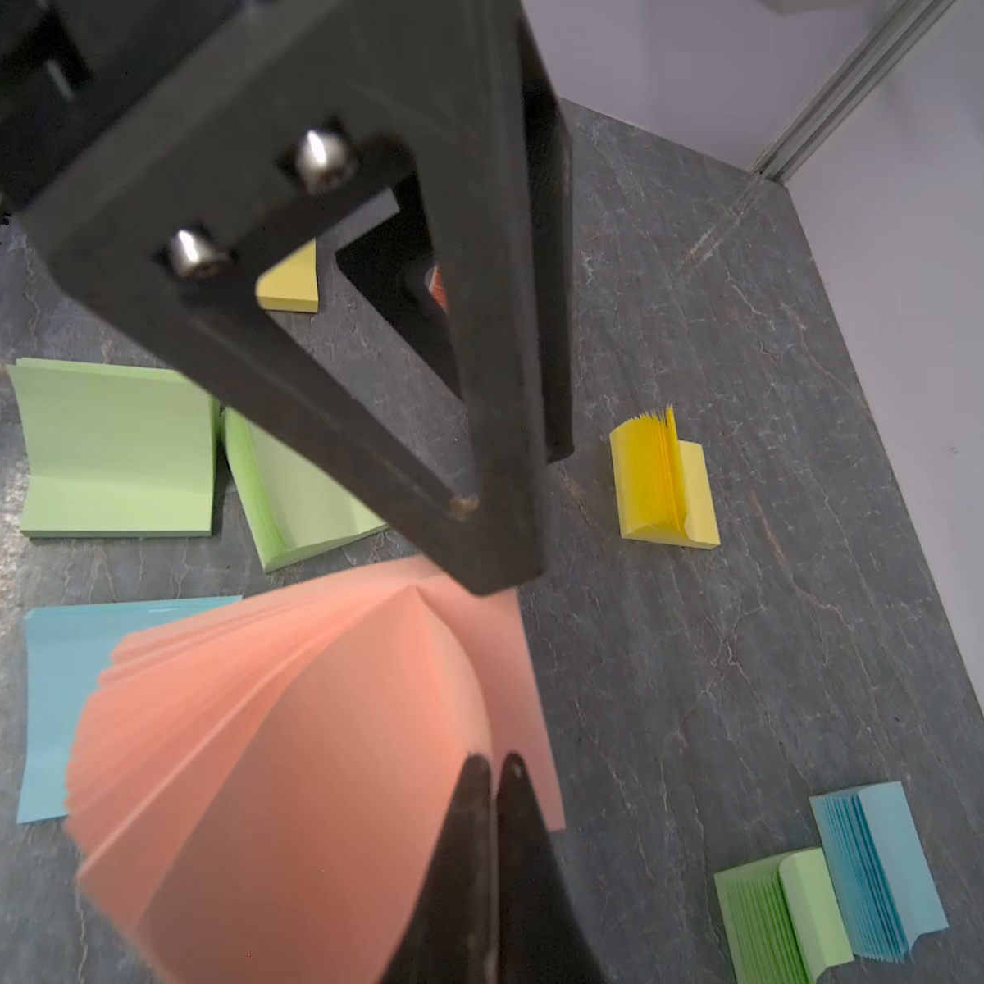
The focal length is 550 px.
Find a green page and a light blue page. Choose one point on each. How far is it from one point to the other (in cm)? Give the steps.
Green page: at (117, 425), depth ≈ 26.0 cm
Light blue page: at (74, 637), depth ≈ 23.6 cm
Offset in the image plane ≈ 8.7 cm
Depth offset = 26.0 − 23.6 = 2.4 cm
Distance = √(offset in the image plane² + depth offset²) = √(8.7² + 2.4²) = 9.0 cm
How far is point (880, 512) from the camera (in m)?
0.498
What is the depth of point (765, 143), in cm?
66.7
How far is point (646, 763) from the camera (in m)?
0.324
